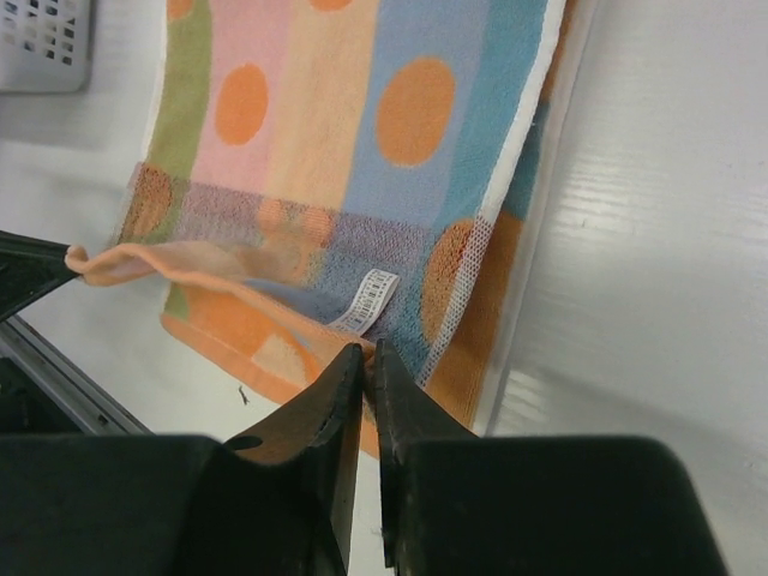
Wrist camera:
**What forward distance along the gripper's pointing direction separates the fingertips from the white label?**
4.7 centimeters

